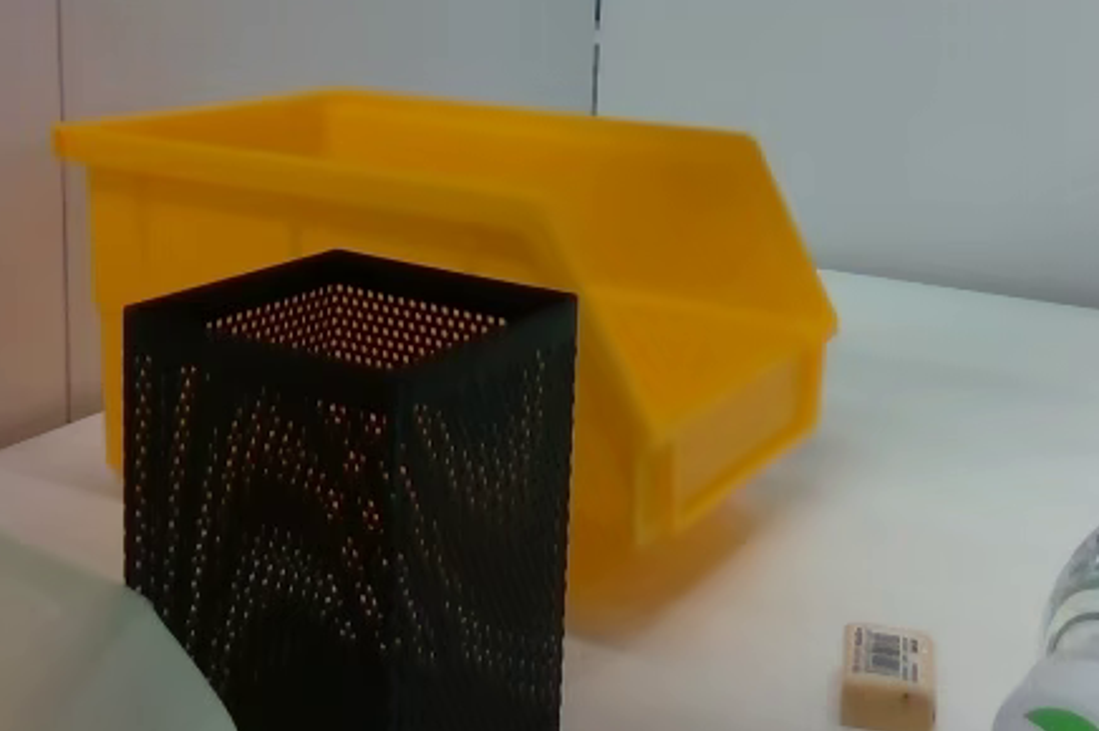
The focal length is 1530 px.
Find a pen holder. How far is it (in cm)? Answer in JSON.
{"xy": [351, 422], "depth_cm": 29.2}
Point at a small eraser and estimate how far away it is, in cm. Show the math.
Position in the image: (891, 666)
Opposite edges: (844, 676), (934, 683)
Span in pixels = √((934 - 844)² + (683 - 676)²) = 90 px
Physical span ≈ 2.2 cm
Distance = focal length × physical span / span in pixels = 1530 × 2.2 / 90 = 37.4 cm
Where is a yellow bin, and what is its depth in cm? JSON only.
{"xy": [649, 220], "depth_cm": 53.5}
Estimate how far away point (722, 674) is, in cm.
40.4
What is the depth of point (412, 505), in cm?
29.7
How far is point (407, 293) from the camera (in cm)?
36.9
